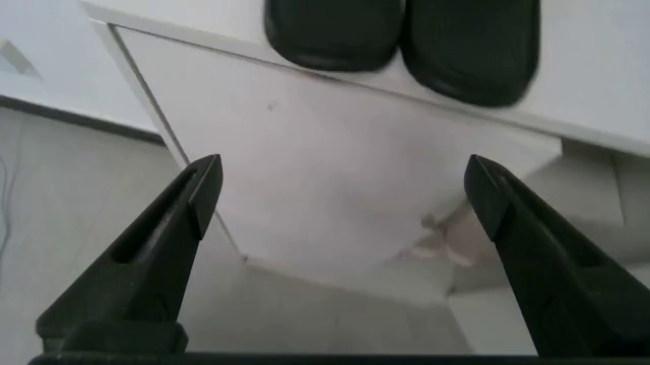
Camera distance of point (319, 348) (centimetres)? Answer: Its depth is about 81.6 centimetres.
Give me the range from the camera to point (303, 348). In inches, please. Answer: Maybe 32.0 inches.
